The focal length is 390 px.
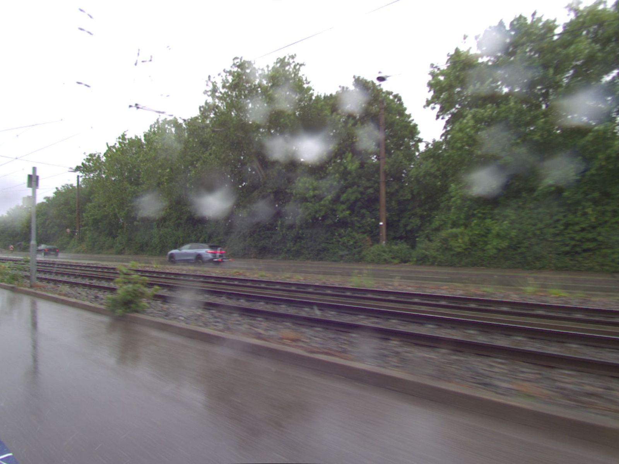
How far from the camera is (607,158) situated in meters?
20.2

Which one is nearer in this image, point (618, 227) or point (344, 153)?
point (618, 227)

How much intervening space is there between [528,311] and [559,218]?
16.2 meters

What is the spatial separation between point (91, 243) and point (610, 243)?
55.5 m

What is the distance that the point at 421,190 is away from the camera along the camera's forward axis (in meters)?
28.8

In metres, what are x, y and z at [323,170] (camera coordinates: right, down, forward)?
(1.07, -4.82, 31.30)

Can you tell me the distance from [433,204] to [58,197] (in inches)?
2348

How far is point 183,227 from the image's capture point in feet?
132

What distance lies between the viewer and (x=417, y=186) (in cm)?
2978

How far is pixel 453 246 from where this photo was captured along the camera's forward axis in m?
24.9

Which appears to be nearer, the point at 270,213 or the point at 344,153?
the point at 344,153

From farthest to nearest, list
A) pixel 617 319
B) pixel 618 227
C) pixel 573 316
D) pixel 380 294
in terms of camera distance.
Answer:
1. pixel 618 227
2. pixel 380 294
3. pixel 573 316
4. pixel 617 319

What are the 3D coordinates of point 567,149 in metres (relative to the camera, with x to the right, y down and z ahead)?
(15.91, -4.98, 25.24)

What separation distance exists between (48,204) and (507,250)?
214 feet

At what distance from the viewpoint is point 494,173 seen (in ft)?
84.9

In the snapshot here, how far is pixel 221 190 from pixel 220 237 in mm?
5336

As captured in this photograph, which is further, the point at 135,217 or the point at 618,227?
the point at 135,217

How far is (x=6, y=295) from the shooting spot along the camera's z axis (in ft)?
33.1

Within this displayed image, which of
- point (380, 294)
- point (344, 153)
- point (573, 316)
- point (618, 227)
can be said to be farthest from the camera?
point (344, 153)

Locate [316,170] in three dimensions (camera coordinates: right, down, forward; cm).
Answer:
(56, -493, 3206)

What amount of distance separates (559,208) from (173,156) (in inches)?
1272

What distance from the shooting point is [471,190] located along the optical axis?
24754mm

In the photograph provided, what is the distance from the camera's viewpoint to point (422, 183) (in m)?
27.4
